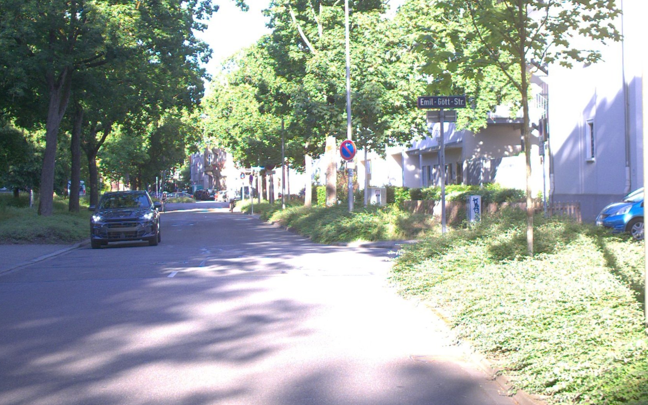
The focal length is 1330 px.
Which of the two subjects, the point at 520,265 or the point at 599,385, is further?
the point at 520,265

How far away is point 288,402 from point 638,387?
2.91 metres

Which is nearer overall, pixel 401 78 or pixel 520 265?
pixel 520 265

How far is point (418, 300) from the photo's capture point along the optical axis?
1791cm

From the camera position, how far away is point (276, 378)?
34.9 ft

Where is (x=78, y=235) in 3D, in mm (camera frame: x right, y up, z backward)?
(-7341, -980, -39613)

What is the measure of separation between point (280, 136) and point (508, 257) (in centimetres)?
5653

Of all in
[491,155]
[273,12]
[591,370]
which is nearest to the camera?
[591,370]

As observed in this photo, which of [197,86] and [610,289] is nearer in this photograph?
[610,289]

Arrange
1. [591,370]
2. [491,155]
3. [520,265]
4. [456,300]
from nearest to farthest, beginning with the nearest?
1. [591,370]
2. [520,265]
3. [456,300]
4. [491,155]

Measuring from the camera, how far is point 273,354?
1208 cm

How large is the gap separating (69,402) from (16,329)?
5.42m

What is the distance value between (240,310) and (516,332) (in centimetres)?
610

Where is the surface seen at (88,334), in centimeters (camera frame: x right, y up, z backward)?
(-246, -137, -1383)

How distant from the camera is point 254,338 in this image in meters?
13.4

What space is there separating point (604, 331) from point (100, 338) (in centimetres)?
614

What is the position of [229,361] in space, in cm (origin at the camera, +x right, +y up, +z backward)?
(-84, -141, -1180)

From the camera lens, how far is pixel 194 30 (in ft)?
159

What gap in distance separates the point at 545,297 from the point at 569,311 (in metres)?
1.73

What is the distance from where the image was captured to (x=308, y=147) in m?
67.1

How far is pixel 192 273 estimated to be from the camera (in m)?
23.4

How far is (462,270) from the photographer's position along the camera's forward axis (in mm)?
17291

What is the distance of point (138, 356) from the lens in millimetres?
12048
